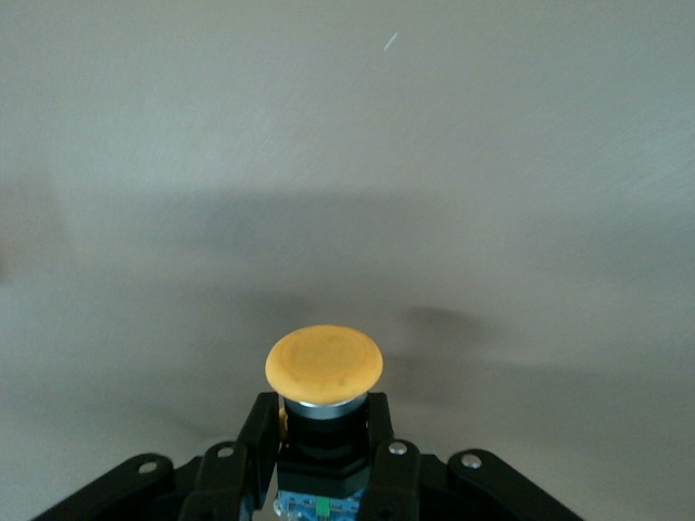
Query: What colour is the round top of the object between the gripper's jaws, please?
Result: Yellow-orange.
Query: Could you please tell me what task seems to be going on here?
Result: The gripper seems to be positioned at a round, button-like object, perhaps to grasp or press it.
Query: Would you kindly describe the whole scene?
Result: A black gripper reaches in from the bottom of the view, with a round-topped, mushroom-shaped object between its jaws. Part of a blue item with a green patch shows below it. The background is a plain, greyish surface with soft shadows and a small pale streak near the top.
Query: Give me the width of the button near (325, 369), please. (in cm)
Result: 4.0
